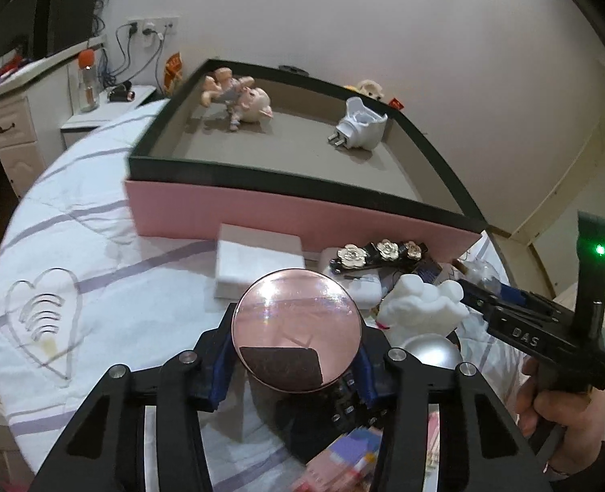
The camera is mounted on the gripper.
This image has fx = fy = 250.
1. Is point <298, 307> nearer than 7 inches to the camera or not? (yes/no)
yes
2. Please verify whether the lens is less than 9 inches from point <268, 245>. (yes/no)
yes
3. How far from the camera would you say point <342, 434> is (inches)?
3.7 inches
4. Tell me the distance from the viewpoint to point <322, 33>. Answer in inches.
29.7 inches
